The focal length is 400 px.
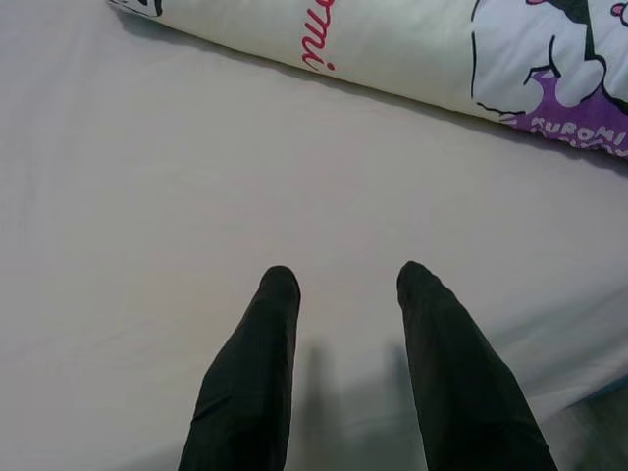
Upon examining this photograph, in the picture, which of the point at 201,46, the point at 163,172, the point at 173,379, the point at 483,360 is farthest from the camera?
the point at 201,46

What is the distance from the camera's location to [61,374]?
197 millimetres

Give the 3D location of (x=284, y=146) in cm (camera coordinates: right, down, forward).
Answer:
(-2.4, -6.3, 28.4)

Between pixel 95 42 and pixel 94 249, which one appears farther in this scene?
pixel 95 42

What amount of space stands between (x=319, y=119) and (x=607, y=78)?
0.580 feet

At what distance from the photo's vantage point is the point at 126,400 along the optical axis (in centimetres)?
18.9

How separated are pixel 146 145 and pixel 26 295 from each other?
5.12 inches

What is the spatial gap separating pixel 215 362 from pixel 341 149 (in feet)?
0.736

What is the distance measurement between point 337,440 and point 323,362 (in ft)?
0.114

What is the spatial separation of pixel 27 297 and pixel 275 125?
190mm

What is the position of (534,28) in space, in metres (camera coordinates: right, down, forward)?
(0.125, -0.119, 0.231)

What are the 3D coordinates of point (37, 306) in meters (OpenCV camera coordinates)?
(-0.151, 0.038, 0.215)

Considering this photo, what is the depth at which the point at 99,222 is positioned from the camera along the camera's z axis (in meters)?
0.251

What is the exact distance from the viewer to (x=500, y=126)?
28.0cm

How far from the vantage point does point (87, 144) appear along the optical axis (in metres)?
0.303

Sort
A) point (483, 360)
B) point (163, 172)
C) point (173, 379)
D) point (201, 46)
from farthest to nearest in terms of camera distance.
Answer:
point (201, 46) > point (163, 172) > point (173, 379) > point (483, 360)

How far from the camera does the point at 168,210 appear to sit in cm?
25.3

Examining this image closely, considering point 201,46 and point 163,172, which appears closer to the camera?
point 163,172

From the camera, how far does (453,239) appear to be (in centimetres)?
22.7

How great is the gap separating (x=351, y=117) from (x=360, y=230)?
0.337ft

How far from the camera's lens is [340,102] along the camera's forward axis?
1.018 ft

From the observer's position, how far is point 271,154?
0.280 metres

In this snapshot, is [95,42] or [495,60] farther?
[95,42]
